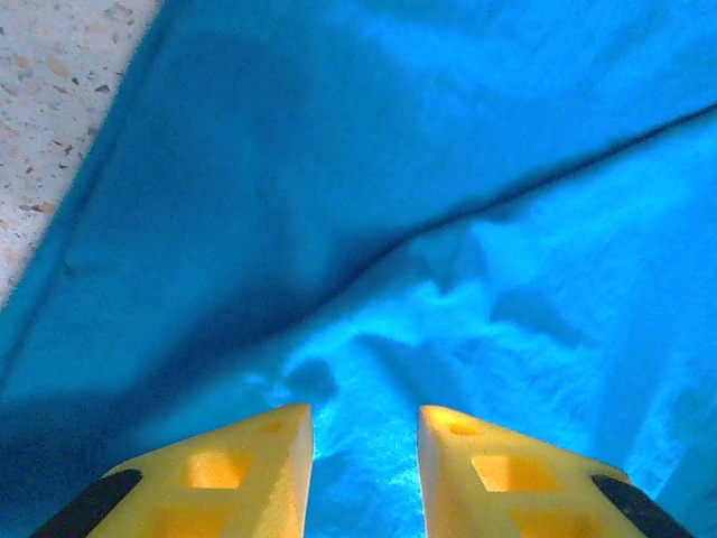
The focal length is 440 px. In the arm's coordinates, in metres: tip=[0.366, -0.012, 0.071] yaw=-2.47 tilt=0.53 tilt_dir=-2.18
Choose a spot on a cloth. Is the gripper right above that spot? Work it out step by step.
Cloth: at (366, 210)
Where the gripper would land: (276, 322)
Gap right in the picture ≈ 0.032 m
Gap up in the picture ≈ 0.034 m
Picture right, in the arm's axes = (cos(yaw), sin(yaw)) = (cos(-2.47), sin(-2.47)) = (-0.783, -0.622)
Picture up, in the arm's axes = (-sin(yaw), cos(yaw)) = (0.622, -0.783)
Move = gap right × picture right + gap up × picture up = 0.032 × (-0.783, -0.622) + 0.034 × (0.622, -0.783) = (-0.004, -0.047) m
New position = tip + move = (0.366, -0.012) + (-0.004, -0.047) = (0.362, -0.059) m
Distance to move = √((-0.004)² + (-0.047)²) = 0.047 m
Lined up (within 0.02 m)? 0.047 ≥ 0.02, so no
